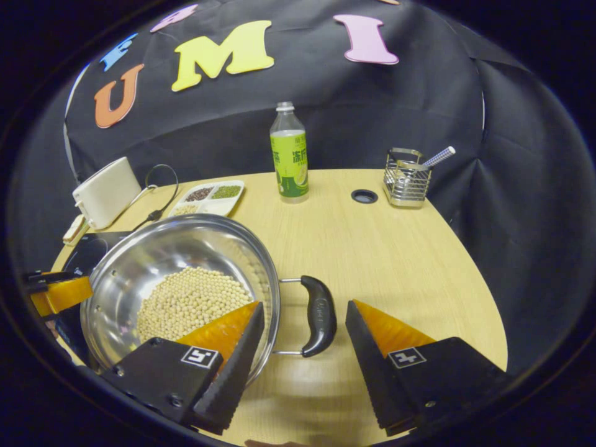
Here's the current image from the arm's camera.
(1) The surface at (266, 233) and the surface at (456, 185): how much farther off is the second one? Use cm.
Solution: 29.8
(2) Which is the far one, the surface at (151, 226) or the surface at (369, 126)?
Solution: surface at (369, 126)
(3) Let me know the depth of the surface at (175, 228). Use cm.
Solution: 24.8
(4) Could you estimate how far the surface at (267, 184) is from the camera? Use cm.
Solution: 47.2
